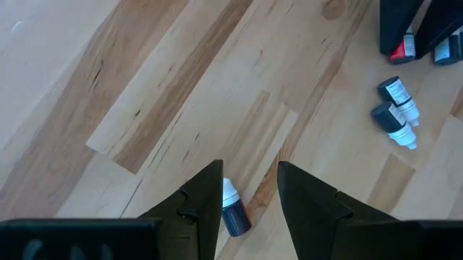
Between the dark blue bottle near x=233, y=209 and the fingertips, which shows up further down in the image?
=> the dark blue bottle near x=233, y=209
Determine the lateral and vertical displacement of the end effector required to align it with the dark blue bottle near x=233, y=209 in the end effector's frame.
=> left 1.0 cm / down 5.9 cm
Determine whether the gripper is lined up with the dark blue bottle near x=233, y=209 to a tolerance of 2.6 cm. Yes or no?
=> no
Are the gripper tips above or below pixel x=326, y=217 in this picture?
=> above
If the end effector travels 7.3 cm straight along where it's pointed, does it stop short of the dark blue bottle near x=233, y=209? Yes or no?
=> no
